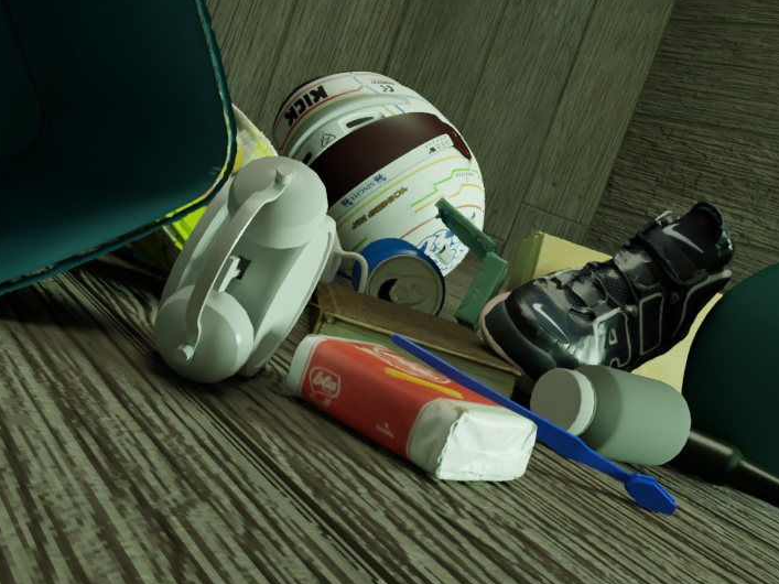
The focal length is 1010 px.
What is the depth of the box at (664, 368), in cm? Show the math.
Edge pixels: (509, 272), (694, 338)
Physical size across the line of sight ~ 19.5 cm
Size in pixels = sqrt((694 - 509)**2 + (338 - 272)**2) = 196 px
Depth = focal length * physical size / size in pixels = 1010 * 19.5 / 196 = 100.5 cm
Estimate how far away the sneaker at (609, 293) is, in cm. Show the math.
Edge pixels: (502, 358), (734, 244)
Physical size across the line of sight ~ 19.7 cm
Size in pixels = sqrt((734 - 502)**2 + (358 - 244)**2) = 258 px
Depth = focal length * physical size / size in pixels = 1010 * 19.7 / 258 = 77.1 cm
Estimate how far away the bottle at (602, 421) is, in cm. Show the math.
Edge pixels: (531, 390), (689, 435)
Physical size across the line of sight ~ 10.8 cm
Size in pixels = sqrt((689 - 531)**2 + (435 - 390)**2) = 164 px
Depth = focal length * physical size / size in pixels = 1010 * 10.8 / 164 = 66.5 cm
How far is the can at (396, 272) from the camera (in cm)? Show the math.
Edge pixels: (358, 252), (445, 278)
Physical size across the line of sight ~ 8.6 cm
Size in pixels = sqrt((445 - 358)**2 + (278 - 252)**2) = 91 px
Depth = focal length * physical size / size in pixels = 1010 * 8.6 / 91 = 95.5 cm
